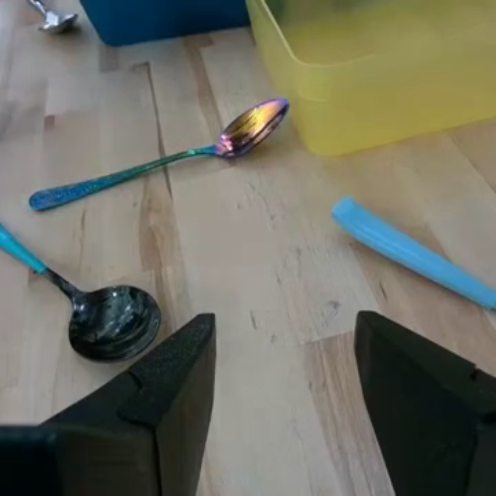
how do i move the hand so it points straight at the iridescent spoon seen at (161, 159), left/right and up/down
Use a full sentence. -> The offset is 2.6 in to the left and 0.5 in up.
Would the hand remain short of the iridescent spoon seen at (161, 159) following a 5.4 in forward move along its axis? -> Yes.
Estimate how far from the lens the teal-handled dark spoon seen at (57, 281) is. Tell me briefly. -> About 9.4 in.
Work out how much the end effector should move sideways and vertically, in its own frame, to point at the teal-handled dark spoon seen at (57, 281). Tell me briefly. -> Move 4.4 in to the left and 1.6 in down.
